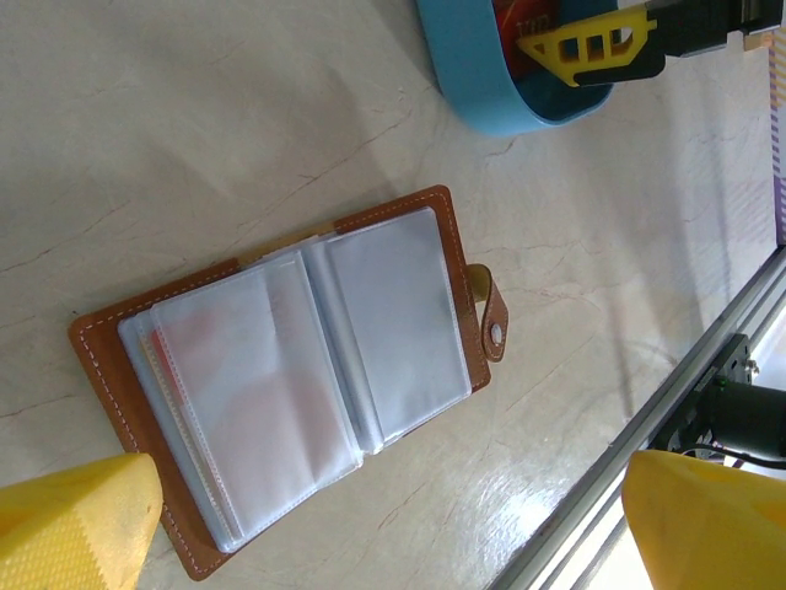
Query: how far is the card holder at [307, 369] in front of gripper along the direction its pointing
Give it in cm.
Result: 8.8
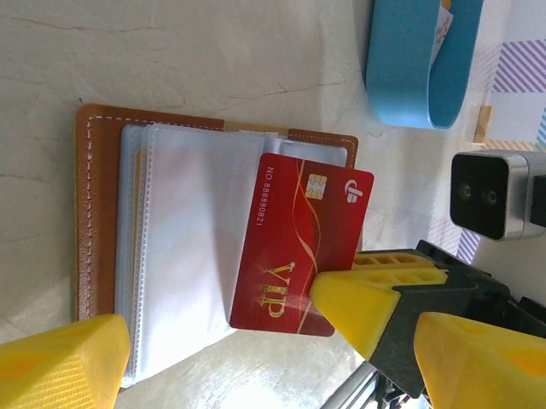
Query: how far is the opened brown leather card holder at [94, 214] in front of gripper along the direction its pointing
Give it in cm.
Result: 2.2
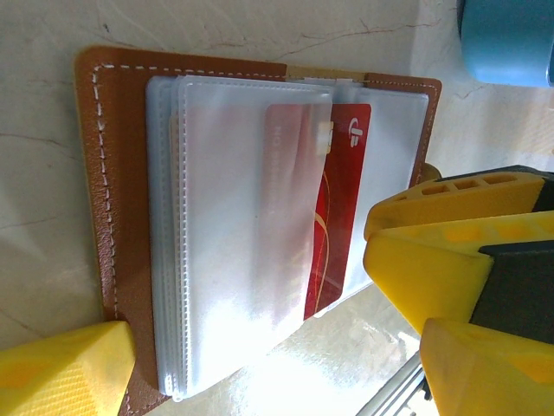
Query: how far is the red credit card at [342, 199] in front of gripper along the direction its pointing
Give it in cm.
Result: 5.2
